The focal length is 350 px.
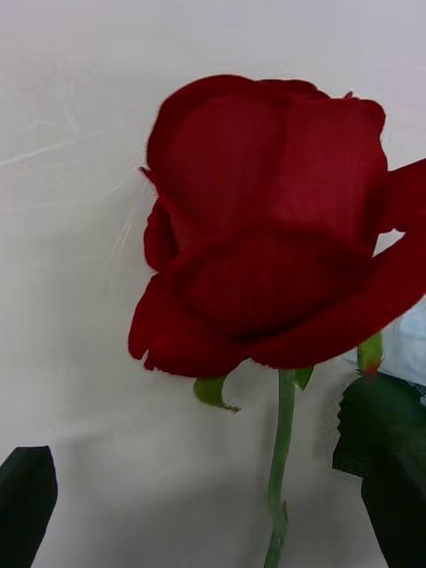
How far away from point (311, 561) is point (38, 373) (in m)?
0.139

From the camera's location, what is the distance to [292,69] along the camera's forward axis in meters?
0.140

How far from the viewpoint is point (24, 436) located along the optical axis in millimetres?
121

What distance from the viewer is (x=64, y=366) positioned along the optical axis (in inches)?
4.87

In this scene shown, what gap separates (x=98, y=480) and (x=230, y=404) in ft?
0.185

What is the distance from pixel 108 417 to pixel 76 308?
1.65 inches

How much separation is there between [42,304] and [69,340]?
0.052 ft

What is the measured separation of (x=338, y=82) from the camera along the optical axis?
145mm

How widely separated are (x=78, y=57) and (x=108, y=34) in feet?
0.046

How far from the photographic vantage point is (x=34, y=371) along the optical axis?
12.2 centimetres

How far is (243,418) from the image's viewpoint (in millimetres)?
139

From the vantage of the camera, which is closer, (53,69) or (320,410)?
(53,69)

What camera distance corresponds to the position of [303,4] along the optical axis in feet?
0.460

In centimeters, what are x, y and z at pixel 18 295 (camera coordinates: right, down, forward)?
(-6.7, 0.4, 12.0)

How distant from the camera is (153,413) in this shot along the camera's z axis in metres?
0.131

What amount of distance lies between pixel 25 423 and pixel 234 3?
0.176 metres

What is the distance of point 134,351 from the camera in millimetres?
128

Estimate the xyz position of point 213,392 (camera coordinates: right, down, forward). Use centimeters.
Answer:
(0.1, 4.2, 13.6)

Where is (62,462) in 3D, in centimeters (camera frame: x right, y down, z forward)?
(-5.4, 6.5, 12.5)

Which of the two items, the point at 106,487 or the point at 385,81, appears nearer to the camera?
the point at 106,487

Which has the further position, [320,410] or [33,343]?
[320,410]
